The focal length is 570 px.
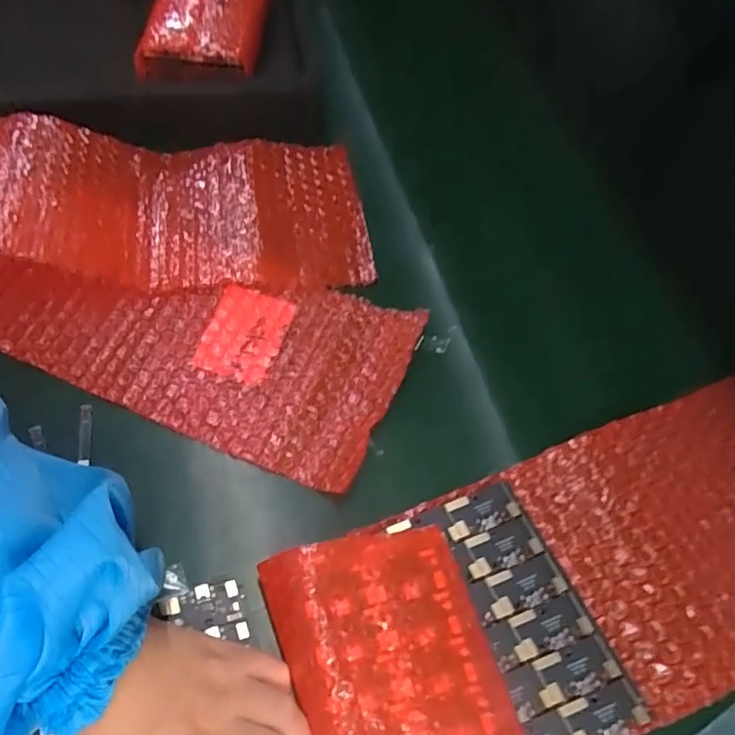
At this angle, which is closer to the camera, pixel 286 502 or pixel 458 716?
pixel 458 716

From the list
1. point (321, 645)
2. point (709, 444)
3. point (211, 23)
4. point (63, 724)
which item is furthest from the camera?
point (211, 23)

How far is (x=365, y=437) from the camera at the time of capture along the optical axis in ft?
1.103

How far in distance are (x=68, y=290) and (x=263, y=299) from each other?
0.129 metres

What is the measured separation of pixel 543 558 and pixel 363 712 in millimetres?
133

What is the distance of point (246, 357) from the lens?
364 mm

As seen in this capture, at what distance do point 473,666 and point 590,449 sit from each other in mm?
147

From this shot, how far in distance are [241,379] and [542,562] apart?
0.664 feet

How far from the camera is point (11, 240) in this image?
0.331 m

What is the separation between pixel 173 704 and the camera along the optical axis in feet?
0.675

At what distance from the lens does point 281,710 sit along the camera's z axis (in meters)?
0.231

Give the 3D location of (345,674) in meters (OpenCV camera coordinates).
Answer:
(-0.010, 0.137, 0.236)

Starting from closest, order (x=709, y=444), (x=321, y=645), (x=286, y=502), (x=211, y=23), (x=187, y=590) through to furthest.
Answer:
(x=321, y=645) → (x=187, y=590) → (x=286, y=502) → (x=709, y=444) → (x=211, y=23)

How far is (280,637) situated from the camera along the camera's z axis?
0.816 ft

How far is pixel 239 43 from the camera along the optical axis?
1.531ft

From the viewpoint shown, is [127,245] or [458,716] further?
[127,245]

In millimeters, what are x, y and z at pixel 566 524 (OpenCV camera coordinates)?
(107, 89, 326)

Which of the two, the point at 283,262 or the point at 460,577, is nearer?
the point at 460,577

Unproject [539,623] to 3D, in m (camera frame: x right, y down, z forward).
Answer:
(0.086, 0.132, 0.291)

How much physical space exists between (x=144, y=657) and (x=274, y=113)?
43.5 centimetres

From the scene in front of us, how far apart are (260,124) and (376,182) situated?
0.120 meters

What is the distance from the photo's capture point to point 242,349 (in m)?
0.365

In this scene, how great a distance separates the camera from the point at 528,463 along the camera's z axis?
0.345 metres
